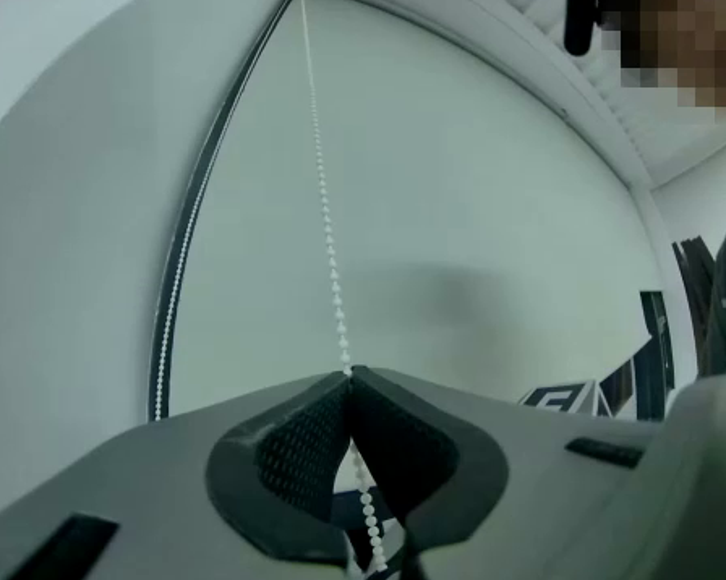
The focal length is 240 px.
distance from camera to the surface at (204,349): 20.4 centimeters
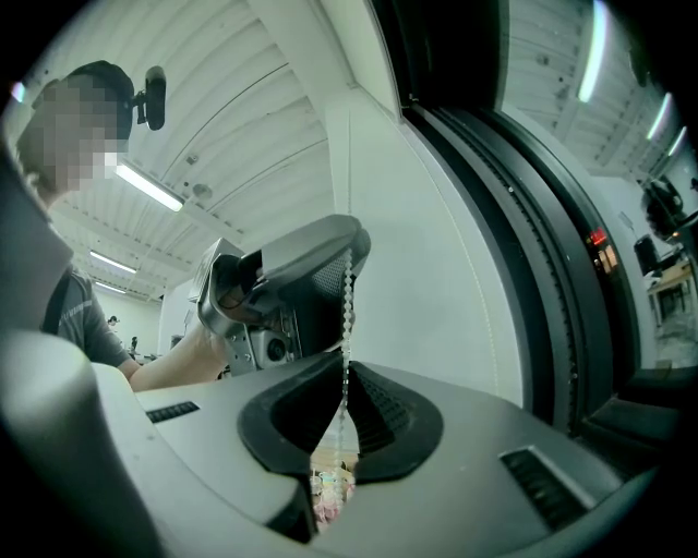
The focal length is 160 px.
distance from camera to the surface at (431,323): 20.6 centimeters
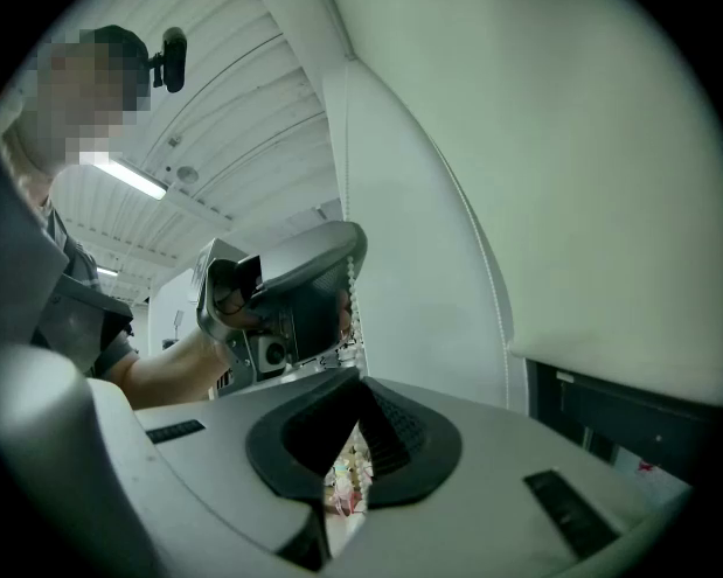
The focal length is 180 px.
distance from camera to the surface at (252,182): 154.3 centimeters
